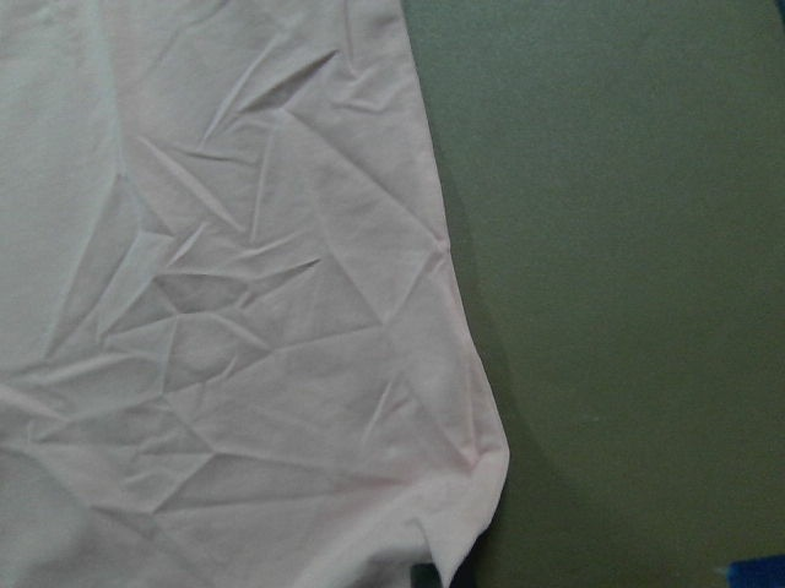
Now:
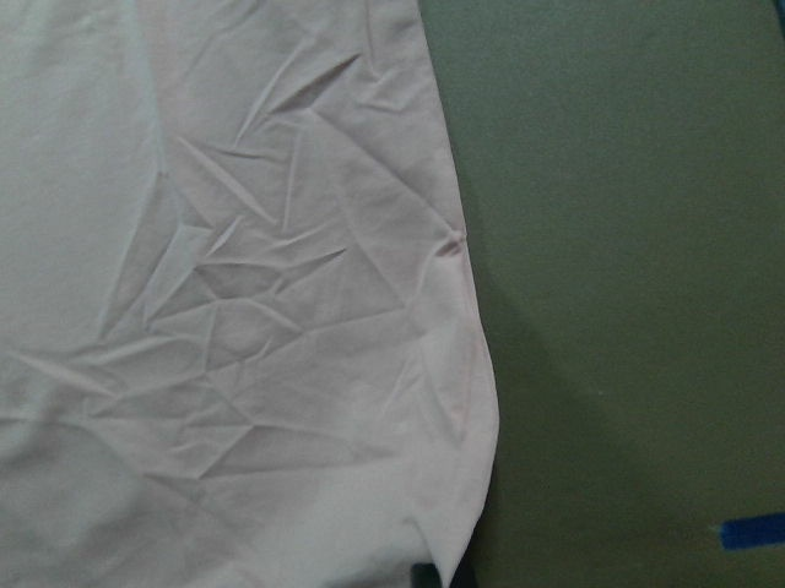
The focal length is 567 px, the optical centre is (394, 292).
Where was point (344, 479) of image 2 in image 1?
[314, 513]
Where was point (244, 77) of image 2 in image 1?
[213, 74]
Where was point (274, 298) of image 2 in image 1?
[240, 312]
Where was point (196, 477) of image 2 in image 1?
[150, 510]
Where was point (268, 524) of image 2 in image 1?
[229, 564]
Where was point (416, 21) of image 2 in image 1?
[398, 17]
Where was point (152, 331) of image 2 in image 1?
[106, 348]
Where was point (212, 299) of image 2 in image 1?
[173, 313]
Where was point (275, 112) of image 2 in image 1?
[245, 111]
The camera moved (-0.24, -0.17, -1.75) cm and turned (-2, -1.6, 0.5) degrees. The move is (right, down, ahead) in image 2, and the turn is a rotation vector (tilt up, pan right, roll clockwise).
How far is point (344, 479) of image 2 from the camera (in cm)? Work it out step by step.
Same point in image 1: (314, 513)
Lens distortion: small
Corrected for the turn = (314, 513) rotated by (2, 1.6, -0.5) degrees = (333, 490)
Shift in x = 333 - 344 = -11 px
Pixels from centre = 333 - 394 = -61 px
Depth = (focal length · move right - pixels from centre · move ahead) / shift = (567 · (-0.24) - (-61) · (-1.75)) / (-11) = (-136.08 - 106.75) / (-11) = -242.83 / (-11) = 22.1 cm
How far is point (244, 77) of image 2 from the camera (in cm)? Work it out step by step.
Same point in image 1: (213, 74)
Lens distortion: small
Corrected for the turn = (213, 74) rotated by (2, 1.6, -0.5) degrees = (226, 54)
Shift in y = 54 - 77 = -23 px
Pixels from centre = 54 - 292 = -238 px
Depth = (focal length · move down - pixels from centre · move ahead) / shift = (567 · (-0.17) - (-238) · (-1.75)) / (-23) = (-96.39 - 416.5) / (-23) = -512.89 / (-23) = 22.3 cm
